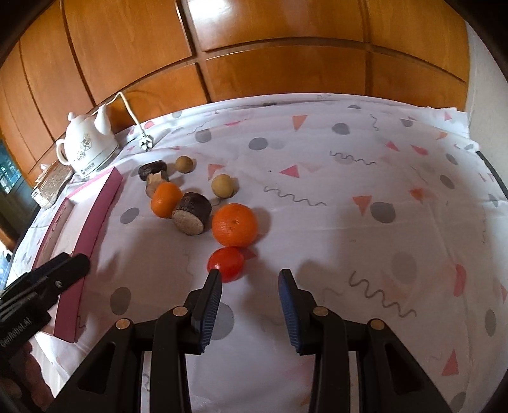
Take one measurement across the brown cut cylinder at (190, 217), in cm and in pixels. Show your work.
True size ≈ 4.2 cm
Edge pixels: (183, 232), (203, 195)
Size in the image = √((203 − 183)² + (232 − 195)²) = 42 px
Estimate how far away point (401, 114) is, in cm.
28.9
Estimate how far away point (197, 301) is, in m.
0.09
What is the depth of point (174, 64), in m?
0.33
